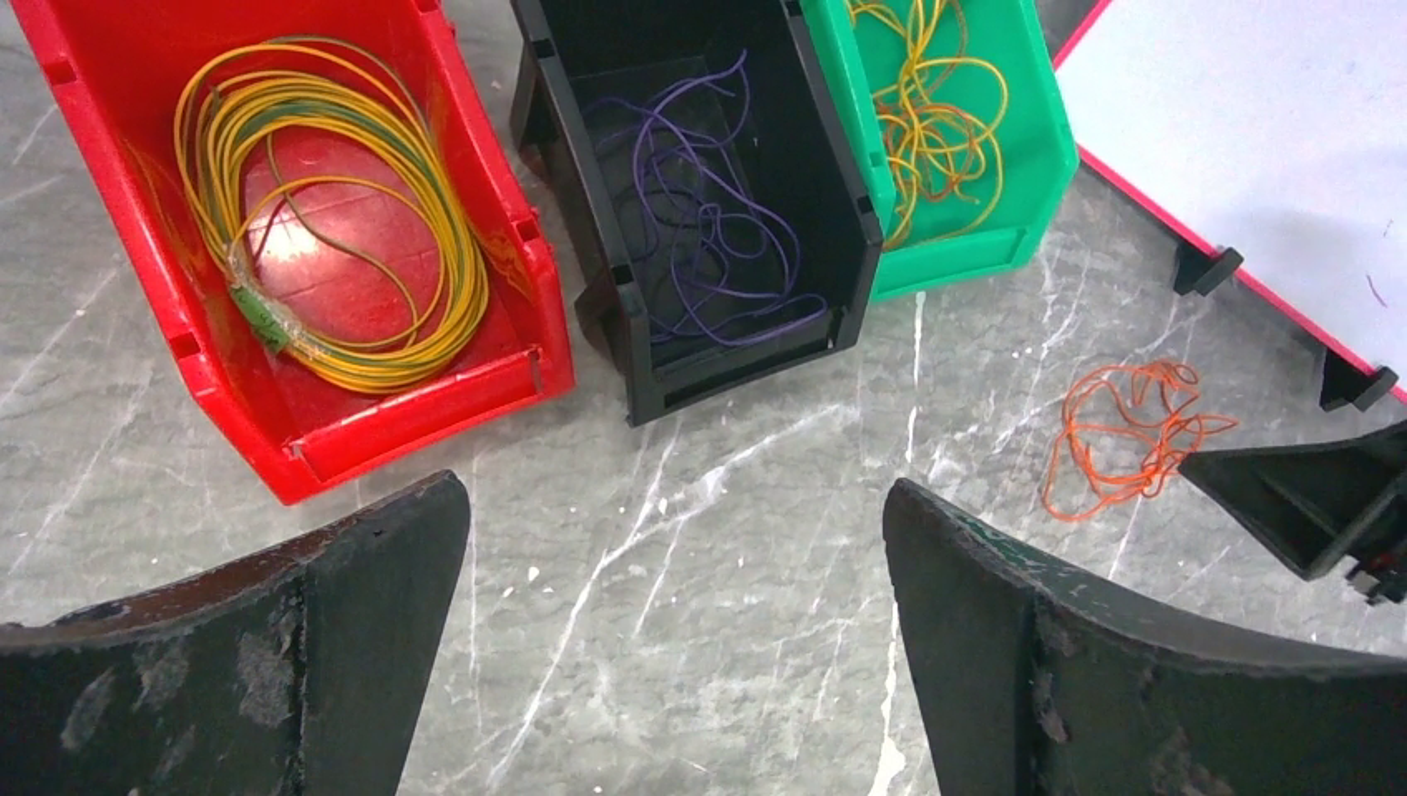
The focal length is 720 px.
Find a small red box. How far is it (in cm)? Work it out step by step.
Location: (120, 50)
Opposite edges: (135, 266), (482, 108)
Size in the image = √((482 − 135)² + (266 − 108)²) = 381 px
True size ≈ 12.0 cm
Distance from the camera = focal length × true size / size in the image = 720 × 12.0 / 381 = 22.7 cm
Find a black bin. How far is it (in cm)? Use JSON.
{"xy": [613, 50], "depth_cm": 33.1}
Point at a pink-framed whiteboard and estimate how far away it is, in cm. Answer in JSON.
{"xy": [1238, 98], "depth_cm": 41.6}
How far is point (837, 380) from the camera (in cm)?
38.3
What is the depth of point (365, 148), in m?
0.31
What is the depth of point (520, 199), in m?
0.26
